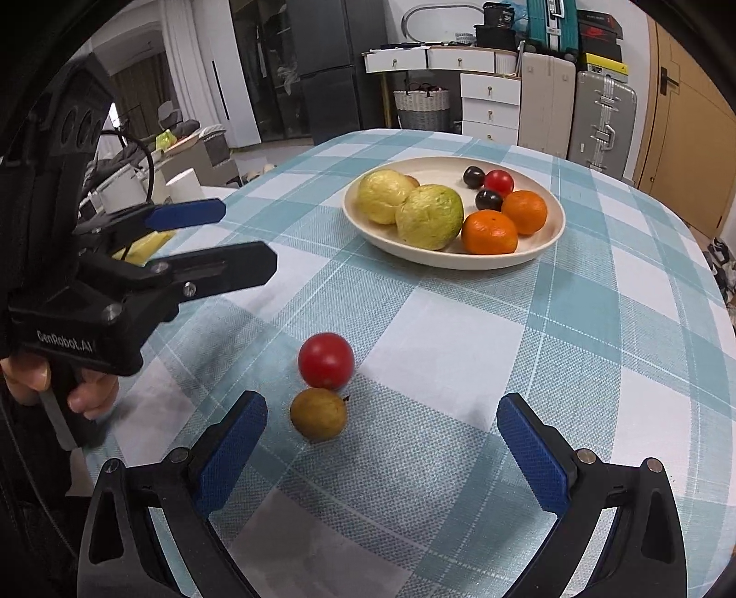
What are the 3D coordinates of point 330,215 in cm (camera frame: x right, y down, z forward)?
(-5.2, -10.3, 27.0)

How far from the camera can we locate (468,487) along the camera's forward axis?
0.107 m

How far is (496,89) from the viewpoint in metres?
1.326

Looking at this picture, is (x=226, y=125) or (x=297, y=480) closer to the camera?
(x=297, y=480)

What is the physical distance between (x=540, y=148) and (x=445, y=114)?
782mm

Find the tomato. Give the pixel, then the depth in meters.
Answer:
(326, 362), 0.128 meters

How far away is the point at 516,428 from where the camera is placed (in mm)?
89

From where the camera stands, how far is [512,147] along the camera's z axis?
41.9cm

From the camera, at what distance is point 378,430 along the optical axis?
0.131m

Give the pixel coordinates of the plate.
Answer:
[543,244]

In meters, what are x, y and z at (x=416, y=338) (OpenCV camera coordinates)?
(0.021, 0.012, 0.164)

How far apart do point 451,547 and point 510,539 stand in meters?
0.027

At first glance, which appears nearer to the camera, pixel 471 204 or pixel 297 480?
pixel 297 480

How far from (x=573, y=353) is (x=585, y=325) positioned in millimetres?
29

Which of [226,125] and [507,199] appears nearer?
[507,199]

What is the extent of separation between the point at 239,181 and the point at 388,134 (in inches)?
59.72

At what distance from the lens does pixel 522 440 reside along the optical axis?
0.273 feet

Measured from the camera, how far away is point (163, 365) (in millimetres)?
167

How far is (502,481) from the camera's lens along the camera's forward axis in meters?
0.106
